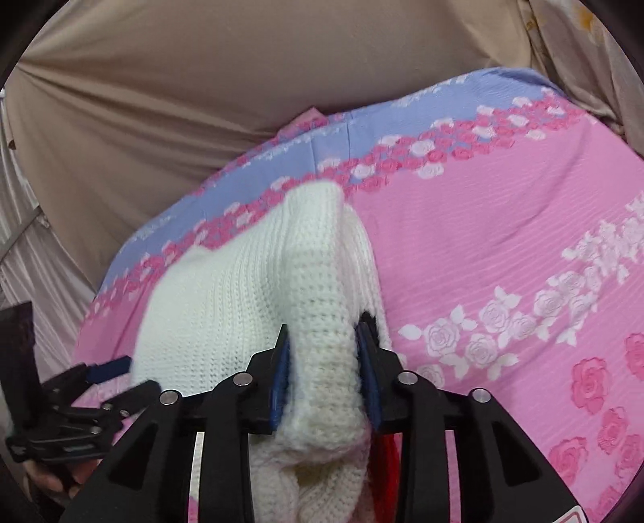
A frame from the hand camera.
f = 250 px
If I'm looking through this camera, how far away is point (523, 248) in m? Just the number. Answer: 0.15
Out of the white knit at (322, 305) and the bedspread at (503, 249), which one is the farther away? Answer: bedspread
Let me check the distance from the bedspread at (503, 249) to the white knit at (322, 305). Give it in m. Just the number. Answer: 0.15
